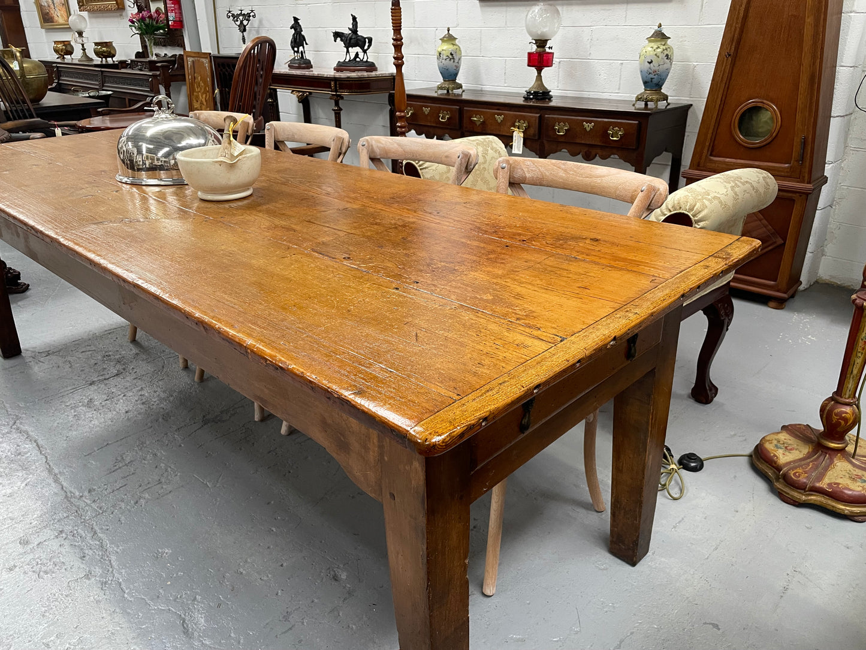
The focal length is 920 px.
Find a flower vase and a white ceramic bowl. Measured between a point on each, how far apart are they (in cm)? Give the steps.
Flower vase: pixel (655, 67), depth ≈ 433.4 cm
White ceramic bowl: pixel (220, 172), depth ≈ 269.6 cm
Offset in the image plane ≈ 184.5 cm
Depth offset = 433.4 - 269.6 = 163.8 cm
Total distance = √(offset in the image plane² + depth offset²) = √(184.5² + 163.8²) = 246.7 cm
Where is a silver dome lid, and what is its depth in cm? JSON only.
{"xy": [159, 146], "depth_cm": 294.5}
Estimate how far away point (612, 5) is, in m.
4.733
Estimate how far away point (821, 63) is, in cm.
383.3
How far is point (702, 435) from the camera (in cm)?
316.0
